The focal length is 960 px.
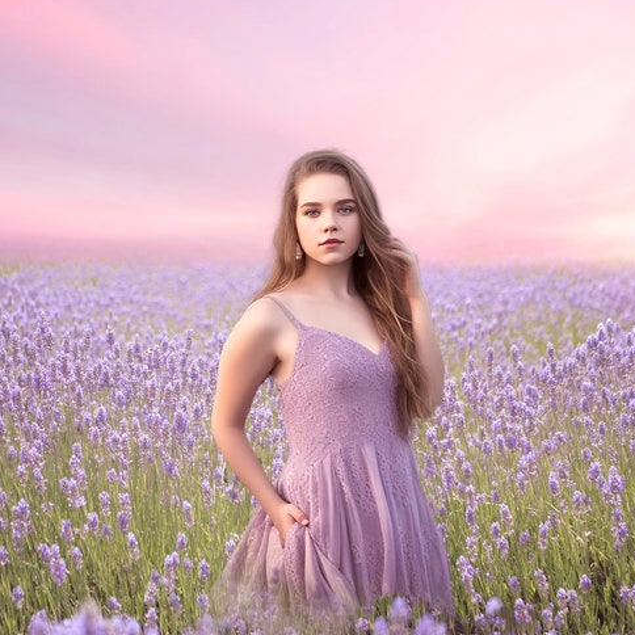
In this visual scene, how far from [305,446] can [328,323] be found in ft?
1.14

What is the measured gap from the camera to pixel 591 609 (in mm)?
3068

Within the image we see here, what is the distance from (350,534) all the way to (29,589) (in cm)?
130

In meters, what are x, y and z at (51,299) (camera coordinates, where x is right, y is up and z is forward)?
(-2.07, 0.14, 7.45)

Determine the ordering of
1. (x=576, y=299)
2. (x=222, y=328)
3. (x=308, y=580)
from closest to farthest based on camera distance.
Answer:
1. (x=308, y=580)
2. (x=222, y=328)
3. (x=576, y=299)

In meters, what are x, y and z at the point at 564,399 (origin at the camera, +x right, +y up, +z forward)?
(1.16, -0.38, 4.52)

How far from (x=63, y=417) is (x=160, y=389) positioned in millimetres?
482

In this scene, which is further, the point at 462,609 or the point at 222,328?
the point at 222,328

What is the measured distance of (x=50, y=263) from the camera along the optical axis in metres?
11.4

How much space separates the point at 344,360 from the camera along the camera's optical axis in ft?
8.38

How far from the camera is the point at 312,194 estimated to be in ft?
8.88

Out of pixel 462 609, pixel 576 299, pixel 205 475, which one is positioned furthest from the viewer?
pixel 576 299

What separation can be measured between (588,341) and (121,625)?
3.19 meters

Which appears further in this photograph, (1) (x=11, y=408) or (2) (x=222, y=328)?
(2) (x=222, y=328)

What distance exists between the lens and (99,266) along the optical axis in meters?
12.0

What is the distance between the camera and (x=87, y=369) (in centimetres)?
463

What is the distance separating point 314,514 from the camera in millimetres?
2486

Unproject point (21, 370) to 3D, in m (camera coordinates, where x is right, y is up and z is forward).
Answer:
(-1.52, -0.27, 4.90)

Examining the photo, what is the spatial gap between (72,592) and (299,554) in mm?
1145

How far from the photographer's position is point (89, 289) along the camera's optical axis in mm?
8901

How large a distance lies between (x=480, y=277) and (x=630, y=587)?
27.1 ft

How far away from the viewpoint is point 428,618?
1573 millimetres

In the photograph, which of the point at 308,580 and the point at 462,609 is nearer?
the point at 308,580
